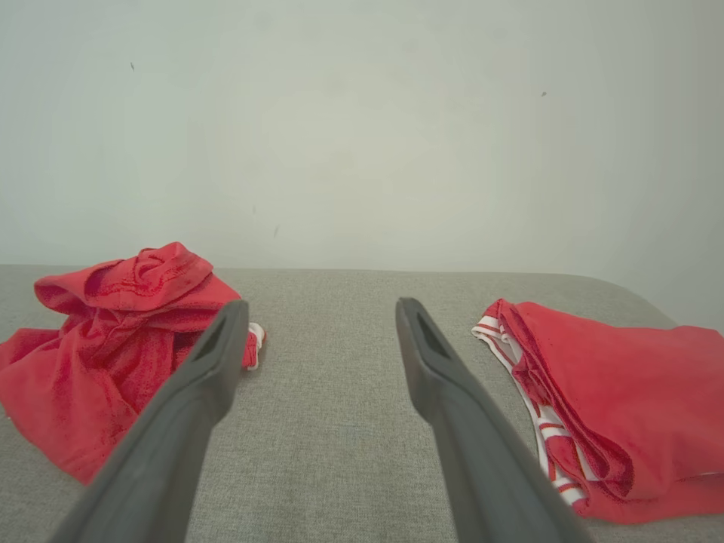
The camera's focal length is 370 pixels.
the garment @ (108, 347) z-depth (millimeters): 199
